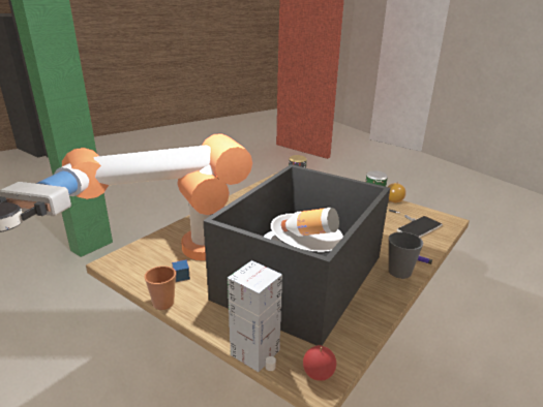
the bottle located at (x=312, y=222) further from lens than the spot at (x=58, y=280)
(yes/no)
No
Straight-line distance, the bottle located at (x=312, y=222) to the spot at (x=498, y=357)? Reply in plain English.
roughly 4.0 ft
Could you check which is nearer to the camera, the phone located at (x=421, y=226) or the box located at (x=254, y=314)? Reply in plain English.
Going with the box.
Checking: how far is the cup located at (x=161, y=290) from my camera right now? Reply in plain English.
It's roughly 3.2 ft from the lens.
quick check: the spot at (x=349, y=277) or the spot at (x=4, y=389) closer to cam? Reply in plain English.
That's the spot at (x=349, y=277).
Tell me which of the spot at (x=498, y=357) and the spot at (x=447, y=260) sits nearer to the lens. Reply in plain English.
the spot at (x=498, y=357)
